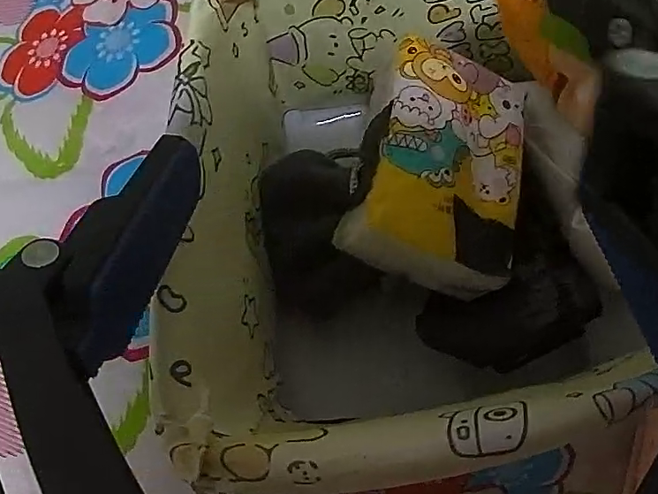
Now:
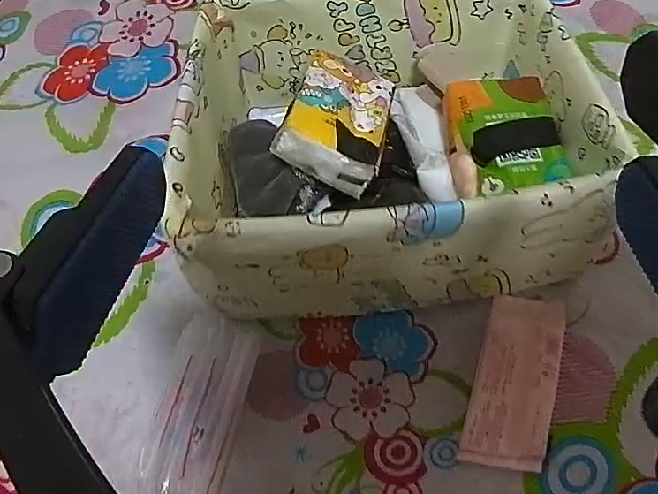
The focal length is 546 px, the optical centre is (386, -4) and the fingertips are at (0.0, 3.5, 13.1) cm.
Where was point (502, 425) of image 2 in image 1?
out of view
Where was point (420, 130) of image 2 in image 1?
[558, 151]
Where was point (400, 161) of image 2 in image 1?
[534, 214]
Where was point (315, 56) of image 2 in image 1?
[405, 53]
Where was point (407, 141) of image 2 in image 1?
[544, 177]
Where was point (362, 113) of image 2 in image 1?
[486, 162]
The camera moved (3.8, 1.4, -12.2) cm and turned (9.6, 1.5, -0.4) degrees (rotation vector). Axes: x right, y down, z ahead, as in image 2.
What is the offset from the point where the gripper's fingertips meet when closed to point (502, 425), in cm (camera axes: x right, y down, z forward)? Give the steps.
In image 1: out of view, so can't triangulate
Depth ~ 18.3 cm
Right of the camera ~ 5.1 cm
Down from the camera ~ 19.1 cm
Offset = (right, down, depth) - fingertips = (5.1, 19.1, 18.3) - (0.0, 3.5, 13.1) = (5.1, 15.6, 5.2) cm
Would the fingertips close on that exact spot? no
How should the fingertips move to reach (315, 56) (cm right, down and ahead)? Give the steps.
In image 1: (405, 53)
Lens distortion: small
Corrected for the turn = (405, 53) rotated by (-9.6, -1.5, 0.4) degrees = (390, 148)
Disparity in y = 148 - 56 = 92 px
Pixels from centre = 148 - (-4) = 152 px
Depth = (focal length * move down - pixels from centre * move ahead) / disparity = (546 * 1.4 - 152 * (-12.2)) / 92 = (764.4 - (-1854.4)) / 92 = 2618.8 / 92 = 28.5 cm
Right of the camera = (x - centre x) * depth / focal length = (315 - 386) * 28.5 / 546 = -3.7 cm
Down from the camera = (y - centre y) * depth / focal length = (56 - (-4)) * 28.5 / 546 = 3.1 cm
Offset = (right, down, depth) - fingertips = (-3.7, 3.1, 28.5) - (0.0, 3.5, 13.1) = (-3.7, -0.4, 15.4) cm
Would the fingertips close on that exact spot? no
